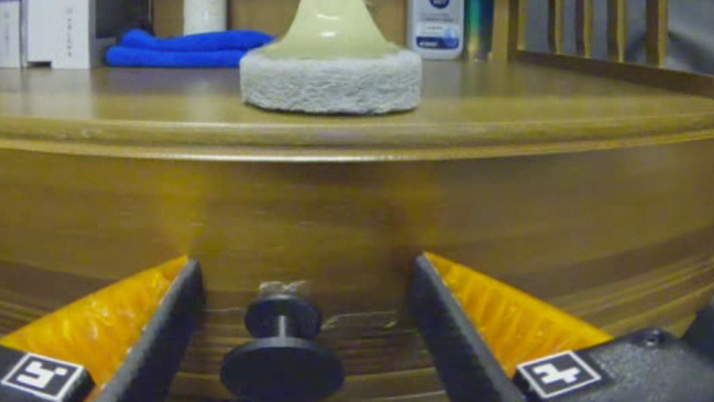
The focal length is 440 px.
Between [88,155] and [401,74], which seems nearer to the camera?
[88,155]

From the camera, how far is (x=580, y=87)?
0.792 ft

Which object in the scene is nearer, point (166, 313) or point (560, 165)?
point (166, 313)

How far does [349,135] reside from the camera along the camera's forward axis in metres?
0.133

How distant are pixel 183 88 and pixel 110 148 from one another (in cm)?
9.0

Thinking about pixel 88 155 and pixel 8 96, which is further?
pixel 8 96

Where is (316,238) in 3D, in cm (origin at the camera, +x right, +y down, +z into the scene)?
(-1.3, 1.4, 14.2)

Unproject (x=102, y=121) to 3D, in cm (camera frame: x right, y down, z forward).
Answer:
(-8.2, -2.6, 12.4)

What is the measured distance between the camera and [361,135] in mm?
134

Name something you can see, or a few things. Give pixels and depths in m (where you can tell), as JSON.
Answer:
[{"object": "teal bottle", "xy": [478, 2], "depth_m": 0.416}, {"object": "folded blue cloth", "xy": [186, 44], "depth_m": 0.292}, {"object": "countertop", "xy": [76, 103]}, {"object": "round dark knob", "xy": [283, 360], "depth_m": 0.111}]

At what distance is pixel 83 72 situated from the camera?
256 millimetres

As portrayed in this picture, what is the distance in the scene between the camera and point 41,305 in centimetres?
14.4

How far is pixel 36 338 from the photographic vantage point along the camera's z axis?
86 mm

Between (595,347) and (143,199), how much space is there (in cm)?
13.4

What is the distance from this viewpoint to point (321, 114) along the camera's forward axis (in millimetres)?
149

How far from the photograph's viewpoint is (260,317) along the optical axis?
137 millimetres

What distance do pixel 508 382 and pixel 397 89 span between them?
11.5 cm

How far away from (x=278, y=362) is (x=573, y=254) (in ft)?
0.394
